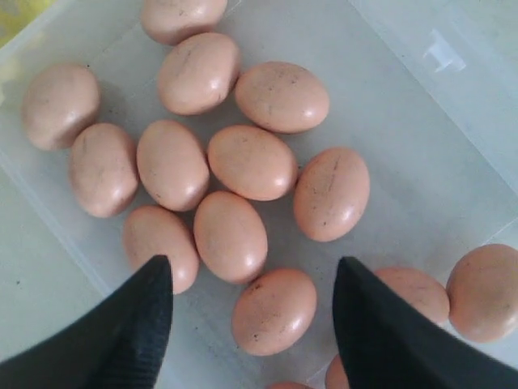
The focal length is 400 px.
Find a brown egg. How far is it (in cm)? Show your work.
Pixel: (61, 99)
Endpoints: (27, 136), (91, 73)
Apparent span = √((91 − 27)² + (136 − 73)²) = 90 px
Real span ≈ 5.7 cm
Distance = focal length × real span ÷ apparent span = 400 × 5.7 ÷ 90 = 25.3 cm
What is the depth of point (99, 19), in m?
0.286
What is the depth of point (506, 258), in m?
0.229
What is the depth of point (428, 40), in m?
0.279
